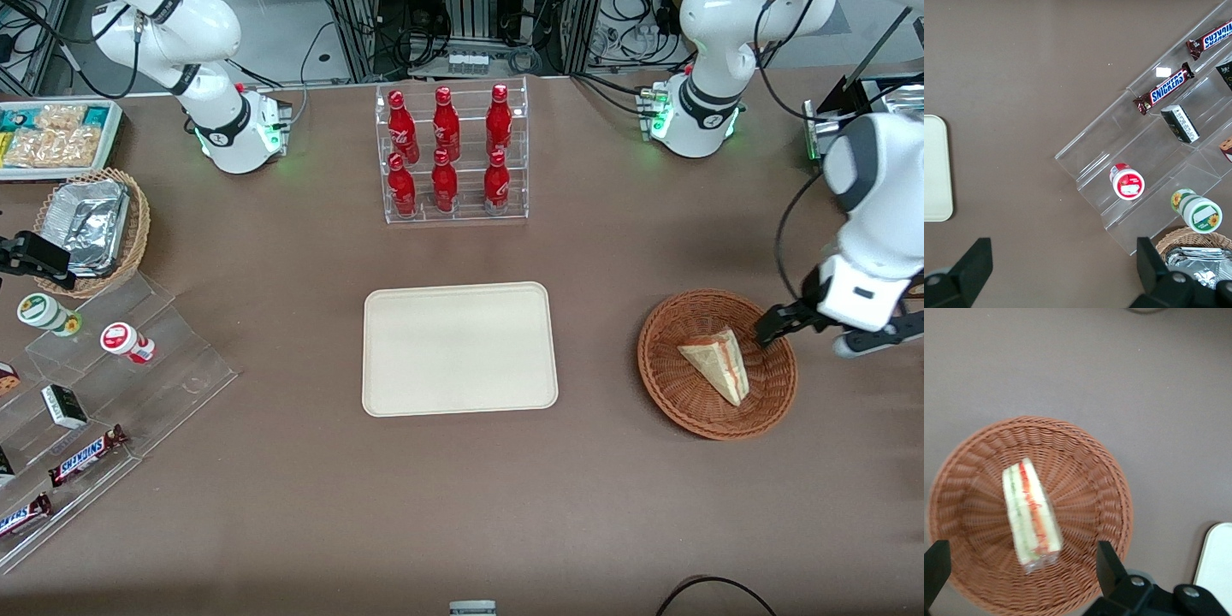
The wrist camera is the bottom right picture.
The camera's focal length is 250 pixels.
### What's the approach-axis offset to the basket at pixel 965,475 from the fingertips (m)? Format: JSON
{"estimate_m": 0.214}

### What move in the plane at right angles to the fingers makes the tool tip face the basket at pixel 965,475 head-on (m)? Format: JSON Count left and up as positive.
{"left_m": 0.105, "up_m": 0.002}

